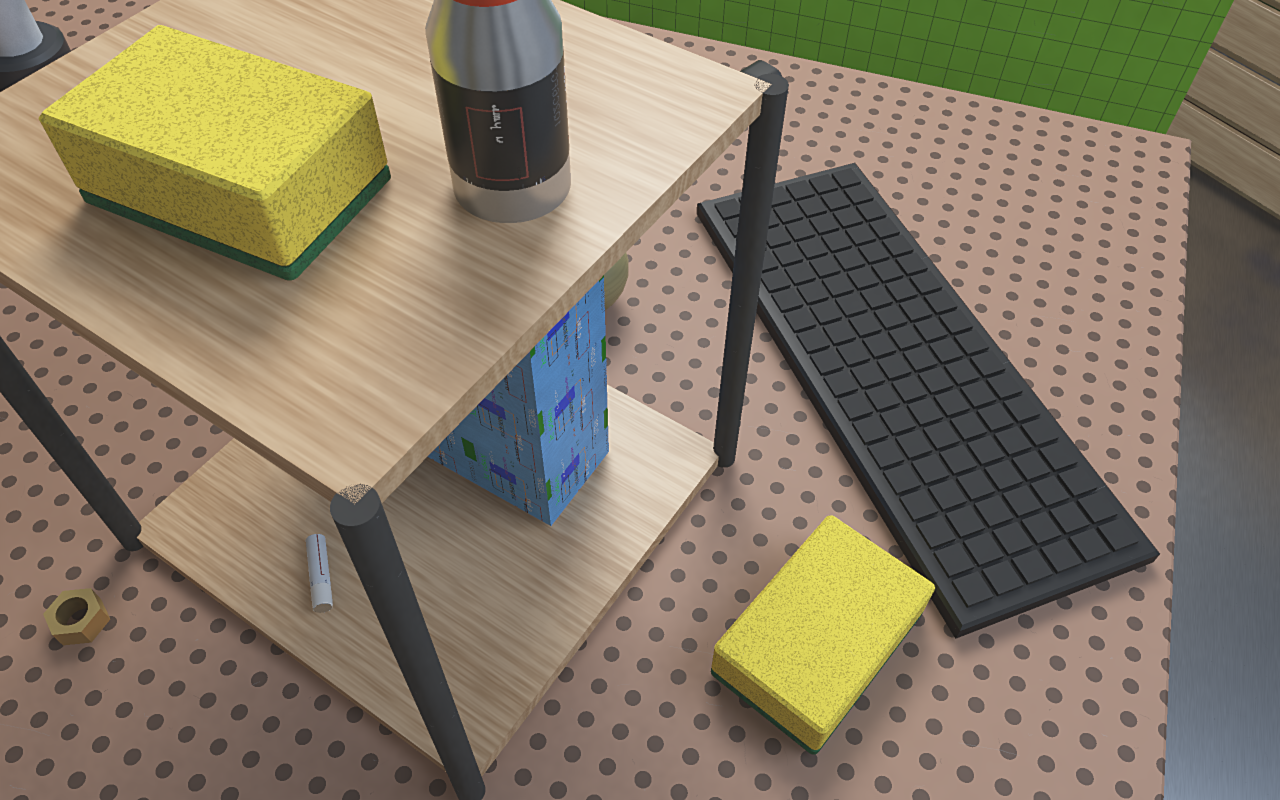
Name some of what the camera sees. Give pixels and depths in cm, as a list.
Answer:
- sponge [820,632]: 52.2 cm
- battery [319,573]: 55.5 cm

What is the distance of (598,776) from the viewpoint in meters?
0.51

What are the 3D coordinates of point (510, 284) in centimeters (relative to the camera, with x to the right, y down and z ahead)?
(-4.4, -3.9, 34.6)

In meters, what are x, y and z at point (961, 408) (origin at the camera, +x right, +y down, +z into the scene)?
(0.197, 0.005, 0.630)

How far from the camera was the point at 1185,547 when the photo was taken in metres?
1.53

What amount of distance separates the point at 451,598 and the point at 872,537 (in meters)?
0.24

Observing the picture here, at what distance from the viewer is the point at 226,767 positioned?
51.2 centimetres

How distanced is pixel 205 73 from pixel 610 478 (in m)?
0.33

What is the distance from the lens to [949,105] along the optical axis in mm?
840

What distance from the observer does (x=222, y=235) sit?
341 millimetres

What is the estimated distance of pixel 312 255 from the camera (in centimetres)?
34.9

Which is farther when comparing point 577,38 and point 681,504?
point 681,504

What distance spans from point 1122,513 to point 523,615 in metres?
0.34

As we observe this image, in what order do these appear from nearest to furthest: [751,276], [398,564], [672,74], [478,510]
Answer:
1. [398,564]
2. [672,74]
3. [751,276]
4. [478,510]

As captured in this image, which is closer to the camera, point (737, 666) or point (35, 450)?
point (737, 666)

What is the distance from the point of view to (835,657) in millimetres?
514

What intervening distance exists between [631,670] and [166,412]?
13.31 inches

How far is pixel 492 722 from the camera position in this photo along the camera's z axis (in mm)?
516
